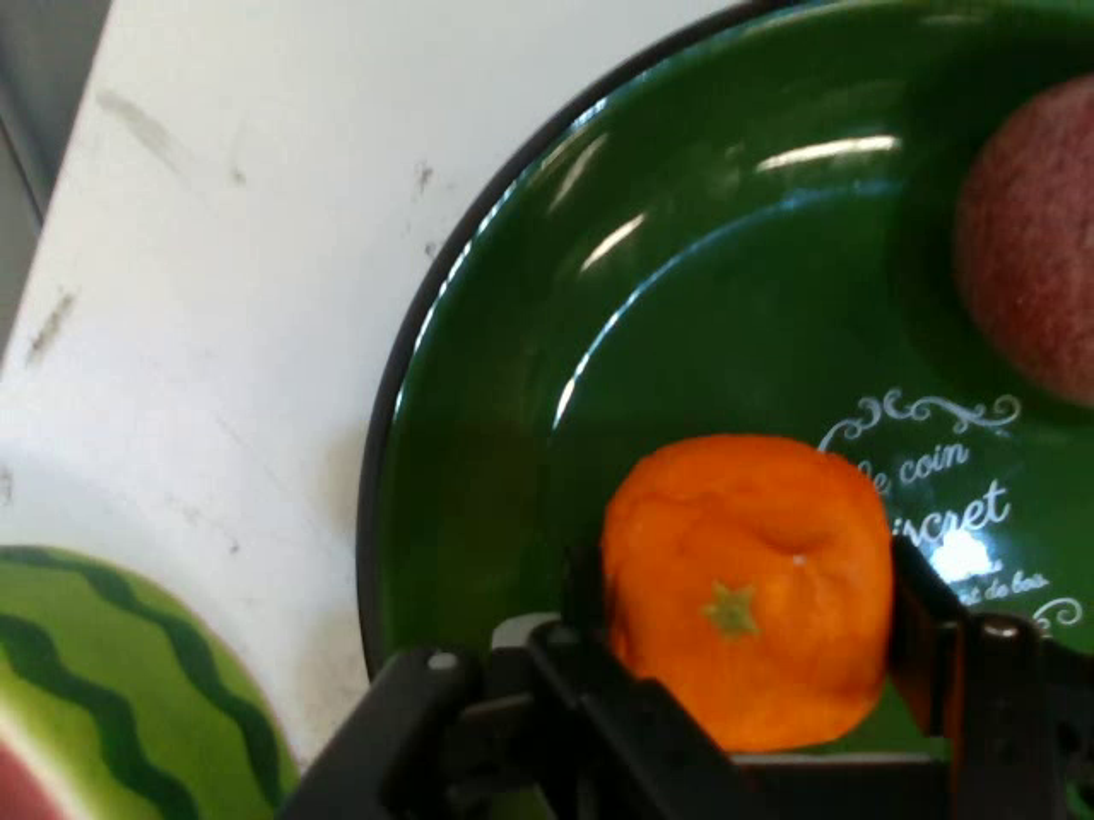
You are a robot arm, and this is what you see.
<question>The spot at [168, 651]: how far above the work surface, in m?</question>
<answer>Its height is 0.019 metres.</answer>
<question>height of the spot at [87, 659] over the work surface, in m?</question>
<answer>Its height is 0.036 metres.</answer>
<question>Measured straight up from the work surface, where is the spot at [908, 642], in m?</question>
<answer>It's 0.063 metres up.</answer>
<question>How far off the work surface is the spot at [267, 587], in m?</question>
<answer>Its height is 0.000 metres.</answer>
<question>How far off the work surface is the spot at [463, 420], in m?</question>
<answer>Its height is 0.015 metres.</answer>
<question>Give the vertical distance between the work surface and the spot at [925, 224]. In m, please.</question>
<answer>It's 0.000 metres up.</answer>
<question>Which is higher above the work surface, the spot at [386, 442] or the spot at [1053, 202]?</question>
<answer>It's the spot at [1053, 202].</answer>
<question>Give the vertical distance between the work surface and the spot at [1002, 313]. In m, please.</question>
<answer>It's 0.035 metres up.</answer>
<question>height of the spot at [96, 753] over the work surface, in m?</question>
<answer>Its height is 0.049 metres.</answer>
